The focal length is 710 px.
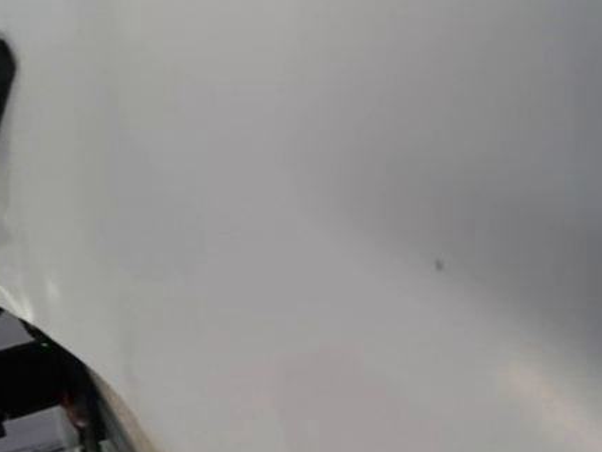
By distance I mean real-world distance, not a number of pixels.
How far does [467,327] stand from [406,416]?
0.031 meters

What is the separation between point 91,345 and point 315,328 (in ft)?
0.554

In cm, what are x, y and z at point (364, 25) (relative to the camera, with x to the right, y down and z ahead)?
(1.2, -3.7, 12.8)

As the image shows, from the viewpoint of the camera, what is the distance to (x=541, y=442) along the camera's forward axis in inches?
4.29

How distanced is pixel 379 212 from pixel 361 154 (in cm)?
1.2

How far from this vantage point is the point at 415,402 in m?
0.136

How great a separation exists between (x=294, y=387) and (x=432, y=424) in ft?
0.178

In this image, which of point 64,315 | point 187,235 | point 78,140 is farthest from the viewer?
point 64,315

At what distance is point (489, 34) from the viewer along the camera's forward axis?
0.334 feet

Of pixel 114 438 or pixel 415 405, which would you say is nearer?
pixel 415 405

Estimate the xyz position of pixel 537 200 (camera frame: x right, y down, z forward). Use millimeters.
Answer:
(34, -4, 100)

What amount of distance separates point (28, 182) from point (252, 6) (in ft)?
0.555

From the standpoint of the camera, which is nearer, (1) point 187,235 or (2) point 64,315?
(1) point 187,235

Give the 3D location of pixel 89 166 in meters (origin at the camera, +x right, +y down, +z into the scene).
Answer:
(-0.078, -0.022, 0.257)

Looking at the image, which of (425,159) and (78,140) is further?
(78,140)

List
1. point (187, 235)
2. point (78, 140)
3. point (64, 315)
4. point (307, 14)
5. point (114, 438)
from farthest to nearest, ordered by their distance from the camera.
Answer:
point (114, 438) > point (64, 315) > point (78, 140) > point (187, 235) > point (307, 14)

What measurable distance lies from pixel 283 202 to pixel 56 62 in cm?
13.8

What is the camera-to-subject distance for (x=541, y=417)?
0.108 m

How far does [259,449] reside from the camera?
210 millimetres

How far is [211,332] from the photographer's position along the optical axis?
0.218 meters

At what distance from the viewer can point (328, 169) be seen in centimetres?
14.7

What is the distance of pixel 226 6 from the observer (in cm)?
17.1

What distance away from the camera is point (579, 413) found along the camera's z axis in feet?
0.332
